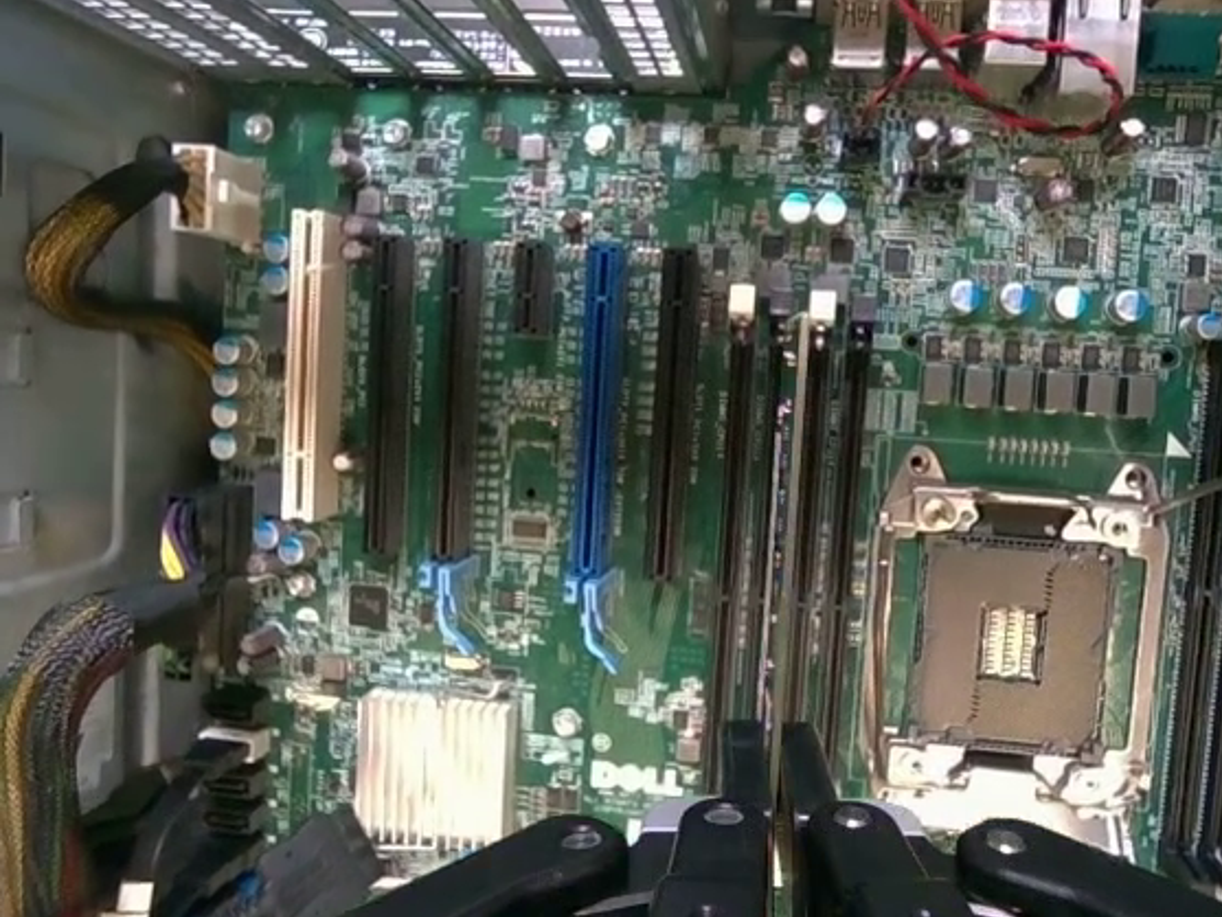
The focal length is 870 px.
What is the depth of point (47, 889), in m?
0.18
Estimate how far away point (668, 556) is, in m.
0.24
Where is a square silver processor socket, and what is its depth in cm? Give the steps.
Location: (1014, 635)
Edges: (865, 634), (1156, 659)
Size in pixels = sqrt((1156 - 865)^2 + (659 - 634)^2) = 292 px
Physical size ≈ 7.7 cm
Depth = focal length * physical size / size in pixels = 870 * 7.7 / 292 = 22.9 cm
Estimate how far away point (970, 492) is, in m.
0.23
